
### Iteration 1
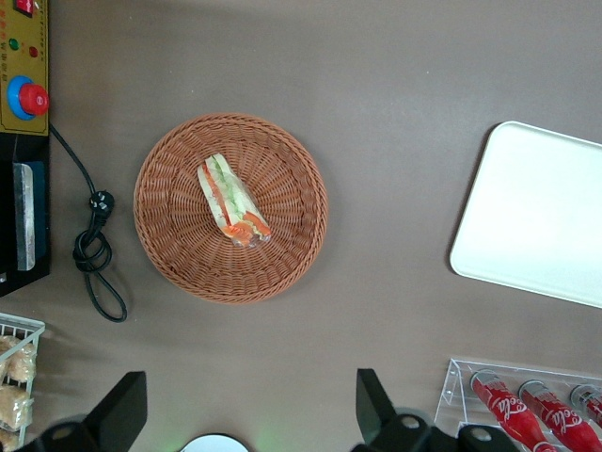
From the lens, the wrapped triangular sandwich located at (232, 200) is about 50.2cm away.
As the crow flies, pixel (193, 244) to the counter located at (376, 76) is 40.0cm.

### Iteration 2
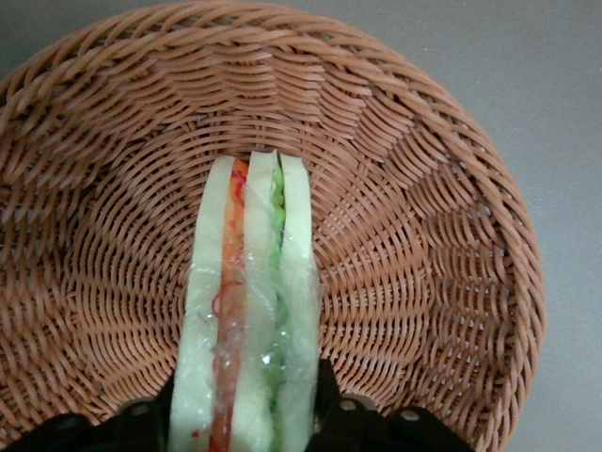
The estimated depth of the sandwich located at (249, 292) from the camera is 13.8cm.
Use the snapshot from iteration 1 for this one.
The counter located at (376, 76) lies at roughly 57.7cm from the camera.

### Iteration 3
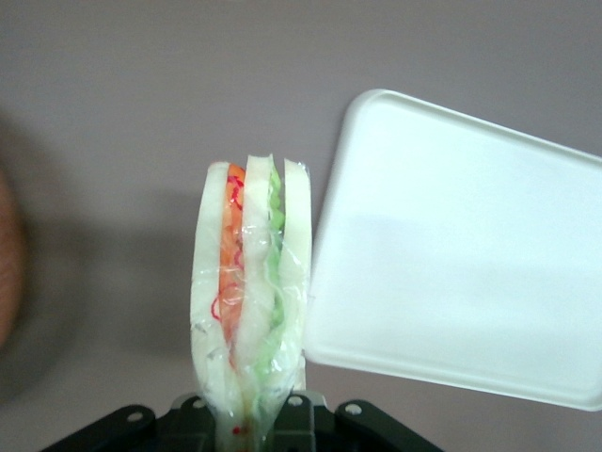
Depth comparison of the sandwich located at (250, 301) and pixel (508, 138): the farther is pixel (508, 138).
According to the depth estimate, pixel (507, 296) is 38.5cm from the camera.
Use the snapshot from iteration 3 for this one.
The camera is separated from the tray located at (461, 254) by 37.3cm.
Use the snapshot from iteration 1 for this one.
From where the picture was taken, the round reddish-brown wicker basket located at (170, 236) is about 58.9cm away.
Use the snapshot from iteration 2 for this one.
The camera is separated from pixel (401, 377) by 21.8cm.
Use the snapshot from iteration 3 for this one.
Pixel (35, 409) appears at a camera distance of 32.9cm.
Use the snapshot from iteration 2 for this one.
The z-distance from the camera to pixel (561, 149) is 20.8cm.
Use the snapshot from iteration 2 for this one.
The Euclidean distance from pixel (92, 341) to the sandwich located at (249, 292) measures 13.4cm.
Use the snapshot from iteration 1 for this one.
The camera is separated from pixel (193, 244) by 60.0cm.
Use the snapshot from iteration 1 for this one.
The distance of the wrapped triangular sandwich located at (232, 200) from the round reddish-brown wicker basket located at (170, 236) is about 15.5cm.
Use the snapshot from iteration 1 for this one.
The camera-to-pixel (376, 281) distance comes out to 64.0cm.
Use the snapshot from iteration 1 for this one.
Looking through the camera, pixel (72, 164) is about 59.2cm away.
